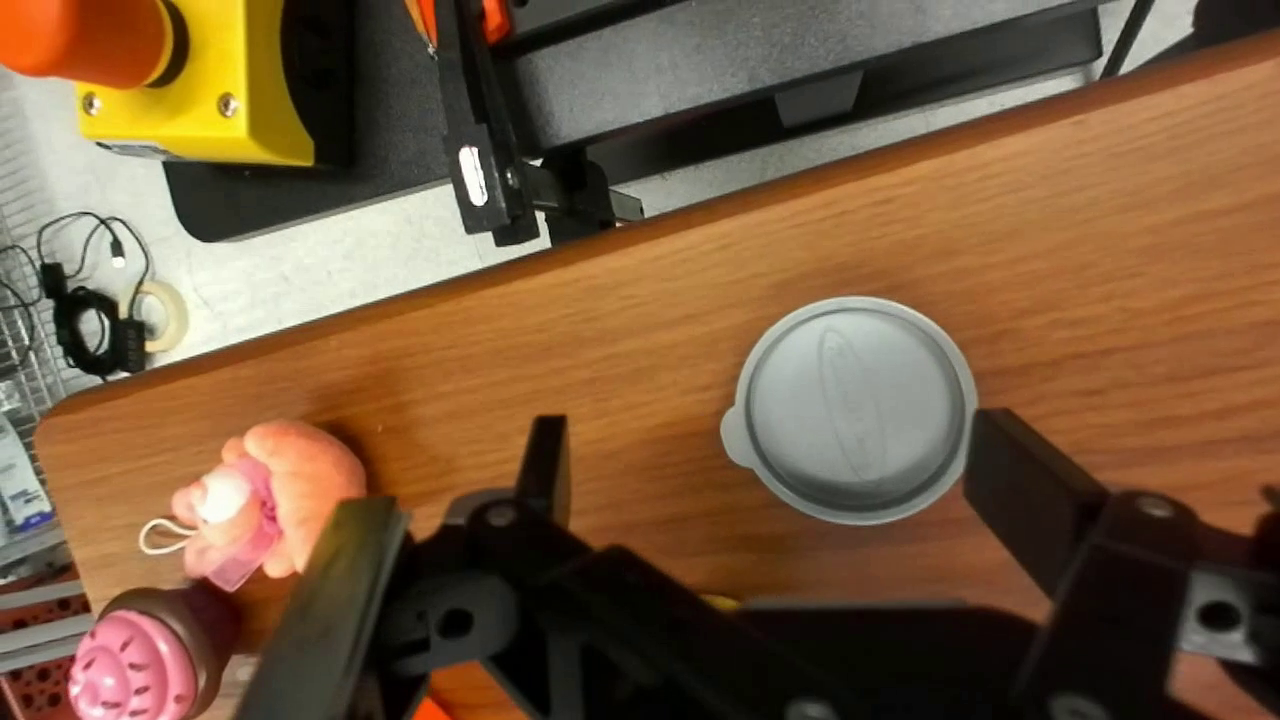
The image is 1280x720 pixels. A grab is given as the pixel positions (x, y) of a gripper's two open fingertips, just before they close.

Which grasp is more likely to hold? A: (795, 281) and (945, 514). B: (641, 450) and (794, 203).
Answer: A

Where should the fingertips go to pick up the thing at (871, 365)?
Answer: [[688, 413], [1013, 398]]

